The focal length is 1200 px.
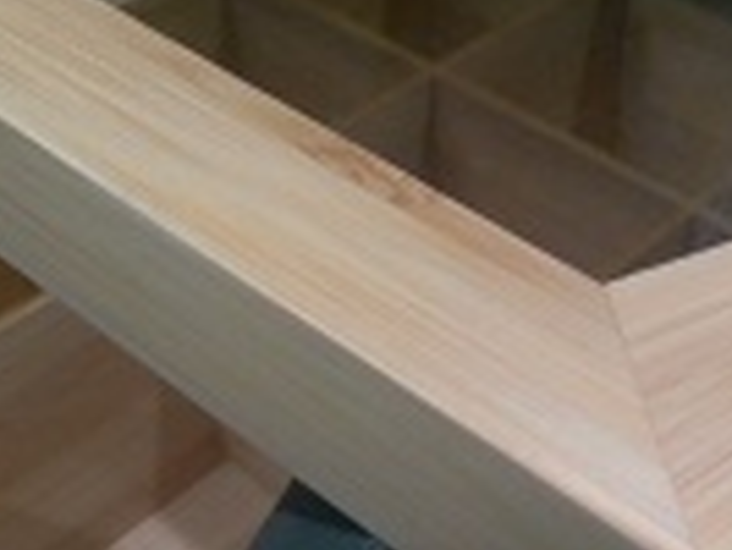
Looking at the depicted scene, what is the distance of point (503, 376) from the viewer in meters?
0.078

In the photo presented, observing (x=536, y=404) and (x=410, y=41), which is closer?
(x=536, y=404)

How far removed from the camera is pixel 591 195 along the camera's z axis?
24.5cm

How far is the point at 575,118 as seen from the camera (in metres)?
0.315

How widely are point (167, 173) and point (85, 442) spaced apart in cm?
15.7

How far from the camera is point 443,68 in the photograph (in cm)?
26.8

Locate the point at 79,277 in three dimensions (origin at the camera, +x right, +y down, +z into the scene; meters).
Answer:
(-0.022, 0.001, 0.102)

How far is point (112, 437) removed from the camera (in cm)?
24.9

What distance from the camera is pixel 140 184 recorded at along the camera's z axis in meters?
0.095

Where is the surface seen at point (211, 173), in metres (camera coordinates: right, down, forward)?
(-0.011, -0.008, 0.098)

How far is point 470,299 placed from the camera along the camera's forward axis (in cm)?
8.7

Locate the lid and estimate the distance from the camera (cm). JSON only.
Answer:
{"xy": [349, 283], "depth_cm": 8.7}

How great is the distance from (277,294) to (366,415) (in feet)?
0.035

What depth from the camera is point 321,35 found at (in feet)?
0.955

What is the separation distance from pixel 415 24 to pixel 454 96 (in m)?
0.105

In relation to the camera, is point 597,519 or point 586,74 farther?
point 586,74

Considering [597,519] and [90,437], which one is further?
[90,437]
